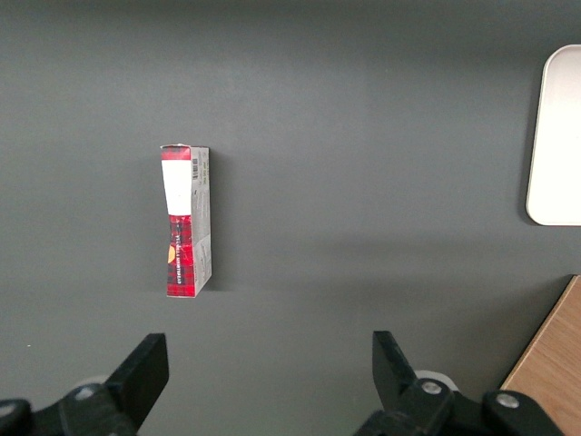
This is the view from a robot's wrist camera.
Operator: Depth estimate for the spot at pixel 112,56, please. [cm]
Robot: 49.9 centimetres
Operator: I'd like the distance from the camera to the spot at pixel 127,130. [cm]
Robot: 51.8 centimetres
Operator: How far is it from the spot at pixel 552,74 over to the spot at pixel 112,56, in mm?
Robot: 630 millimetres
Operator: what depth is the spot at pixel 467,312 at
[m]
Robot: 0.577 metres
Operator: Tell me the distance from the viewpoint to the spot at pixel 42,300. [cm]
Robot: 57.1 centimetres
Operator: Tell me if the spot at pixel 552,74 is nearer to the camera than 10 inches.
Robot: no
